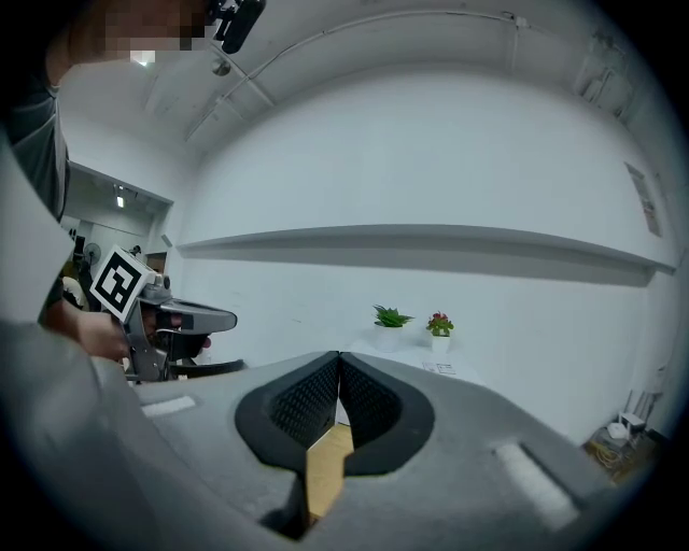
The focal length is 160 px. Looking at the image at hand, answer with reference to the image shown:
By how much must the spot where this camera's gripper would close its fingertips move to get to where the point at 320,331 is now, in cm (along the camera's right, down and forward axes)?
(-12.0, 26.9, 74.9)

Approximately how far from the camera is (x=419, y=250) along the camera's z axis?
0.72 m

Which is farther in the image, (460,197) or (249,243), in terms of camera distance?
(249,243)

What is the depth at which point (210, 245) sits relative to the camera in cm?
138.4

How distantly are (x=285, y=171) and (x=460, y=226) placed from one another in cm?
102.6

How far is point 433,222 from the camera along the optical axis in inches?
22.27

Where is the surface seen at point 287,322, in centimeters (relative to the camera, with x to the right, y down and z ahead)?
(-33.9, 30.1, 94.4)

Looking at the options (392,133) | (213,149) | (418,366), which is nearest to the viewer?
(418,366)

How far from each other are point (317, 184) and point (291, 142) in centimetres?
56.4

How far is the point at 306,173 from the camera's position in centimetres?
84.6

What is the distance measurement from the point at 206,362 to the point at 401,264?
2060 mm

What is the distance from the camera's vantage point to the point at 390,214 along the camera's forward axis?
2.080 ft

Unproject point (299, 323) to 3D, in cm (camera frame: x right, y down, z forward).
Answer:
(-25.5, 29.4, 91.1)

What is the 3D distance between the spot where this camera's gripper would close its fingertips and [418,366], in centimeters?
47.2

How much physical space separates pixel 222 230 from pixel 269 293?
0.68 meters

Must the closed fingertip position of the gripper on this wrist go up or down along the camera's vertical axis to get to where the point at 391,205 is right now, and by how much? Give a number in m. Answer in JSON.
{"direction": "up", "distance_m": 0.338}

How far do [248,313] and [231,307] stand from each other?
229 millimetres

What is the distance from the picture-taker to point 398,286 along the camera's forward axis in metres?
0.74

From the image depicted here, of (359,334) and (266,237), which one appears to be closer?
(359,334)

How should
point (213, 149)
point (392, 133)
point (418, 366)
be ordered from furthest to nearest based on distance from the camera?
1. point (213, 149)
2. point (392, 133)
3. point (418, 366)

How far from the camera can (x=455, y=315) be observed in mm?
625

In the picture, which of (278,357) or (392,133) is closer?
(392,133)

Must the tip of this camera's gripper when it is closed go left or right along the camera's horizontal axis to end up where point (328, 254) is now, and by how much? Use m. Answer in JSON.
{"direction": "left", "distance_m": 0.075}

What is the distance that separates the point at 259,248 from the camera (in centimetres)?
112.6

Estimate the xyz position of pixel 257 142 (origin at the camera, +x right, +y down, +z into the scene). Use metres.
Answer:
(-0.802, -1.224, 1.179)

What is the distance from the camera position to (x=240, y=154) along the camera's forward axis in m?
1.27

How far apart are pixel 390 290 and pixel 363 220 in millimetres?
345
